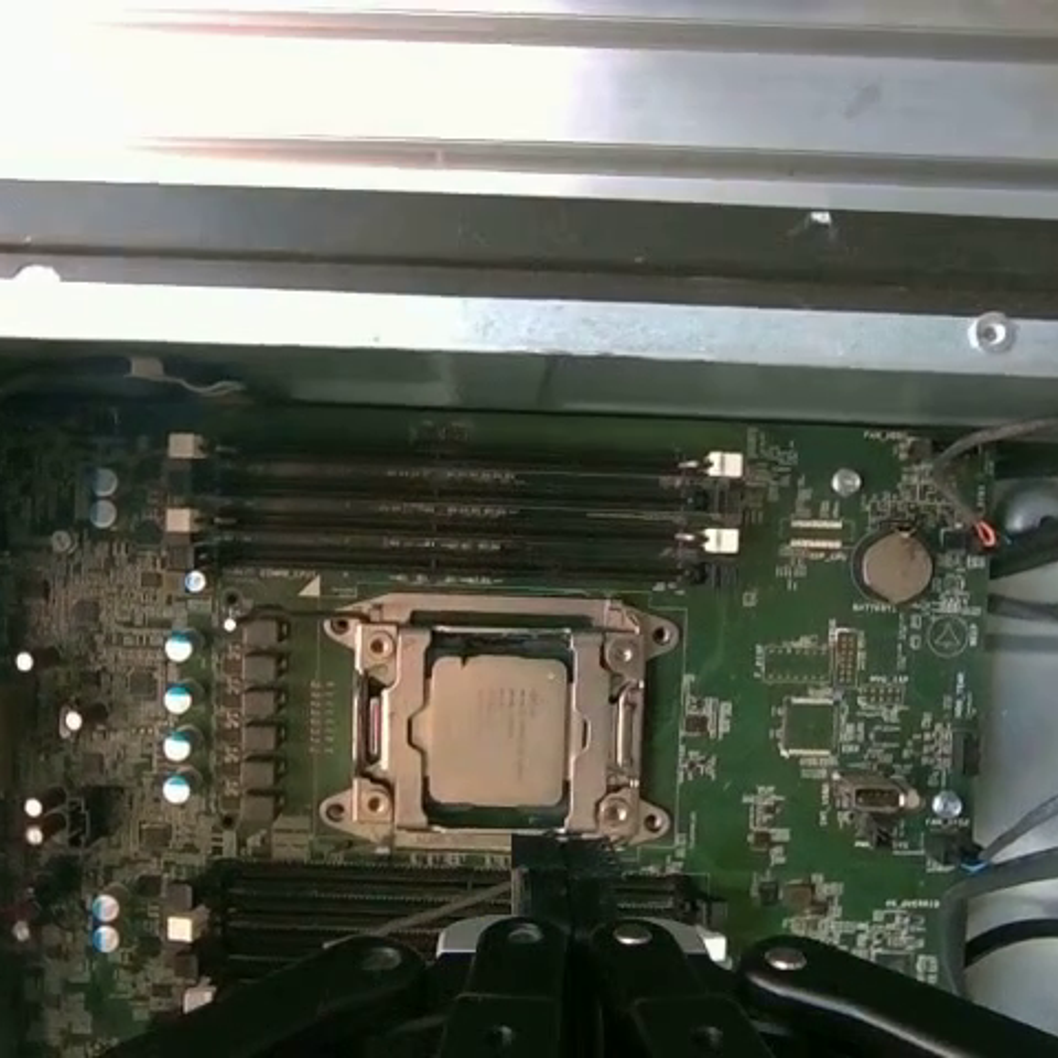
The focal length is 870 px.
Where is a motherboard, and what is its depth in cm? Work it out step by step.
Pixel: (327, 651)
Endpoints: (26, 731), (976, 715)
Apparent size = sqrt((976 - 26)^2 + (731 - 715)^2) = 950 px
Real size ≈ 28.8 cm
Depth = focal length * real size / apparent size = 870 * 28.8 / 950 = 26.4 cm
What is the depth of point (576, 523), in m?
0.257
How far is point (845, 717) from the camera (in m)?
0.263
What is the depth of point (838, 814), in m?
0.264
